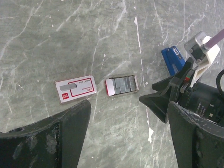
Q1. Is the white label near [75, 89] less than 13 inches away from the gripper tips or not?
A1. Yes.

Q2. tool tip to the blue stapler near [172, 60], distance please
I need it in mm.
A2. Approximately 310 millimetres.

